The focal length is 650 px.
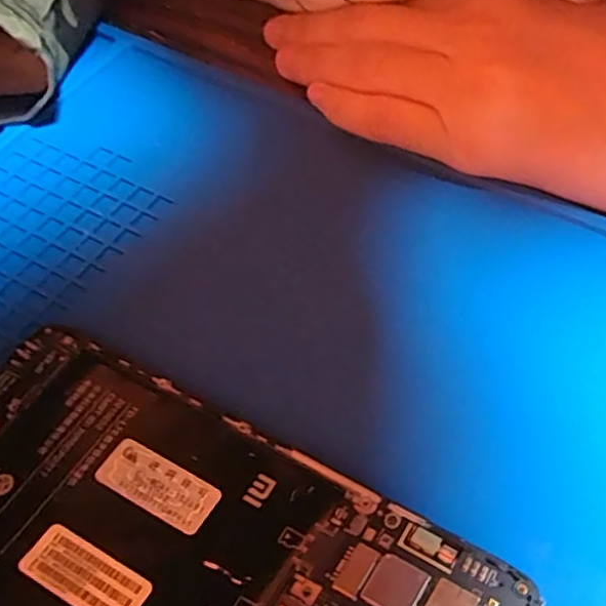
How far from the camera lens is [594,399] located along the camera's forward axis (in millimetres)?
164

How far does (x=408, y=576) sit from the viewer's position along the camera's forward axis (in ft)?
0.428

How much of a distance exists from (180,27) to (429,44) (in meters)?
0.116

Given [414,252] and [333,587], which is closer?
[333,587]

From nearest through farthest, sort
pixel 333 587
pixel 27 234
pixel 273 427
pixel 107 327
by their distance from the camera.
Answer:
pixel 333 587
pixel 273 427
pixel 107 327
pixel 27 234

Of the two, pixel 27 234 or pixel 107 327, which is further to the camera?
pixel 27 234

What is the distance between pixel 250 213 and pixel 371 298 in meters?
0.049

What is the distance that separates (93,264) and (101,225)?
0.016 meters

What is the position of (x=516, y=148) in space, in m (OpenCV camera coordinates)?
(0.064, -0.045, 0.197)

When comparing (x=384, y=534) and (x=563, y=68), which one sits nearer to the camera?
(x=384, y=534)

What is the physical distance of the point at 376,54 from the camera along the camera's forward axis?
217 mm

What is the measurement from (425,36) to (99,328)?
12.9cm

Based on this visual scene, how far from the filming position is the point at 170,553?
0.480 ft

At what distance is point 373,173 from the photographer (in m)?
0.219

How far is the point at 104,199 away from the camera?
22.5cm

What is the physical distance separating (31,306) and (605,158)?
0.170 metres

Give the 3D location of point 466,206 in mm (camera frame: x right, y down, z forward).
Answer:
(52, -30, 210)

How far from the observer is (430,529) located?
0.138 meters

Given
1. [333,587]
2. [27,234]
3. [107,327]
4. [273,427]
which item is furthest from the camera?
[27,234]

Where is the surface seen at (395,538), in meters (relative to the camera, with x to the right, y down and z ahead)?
(0.020, 0.052, 0.138)

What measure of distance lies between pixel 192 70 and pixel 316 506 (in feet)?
0.582

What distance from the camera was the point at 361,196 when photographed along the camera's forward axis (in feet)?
0.705

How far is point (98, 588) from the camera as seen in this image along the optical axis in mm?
143
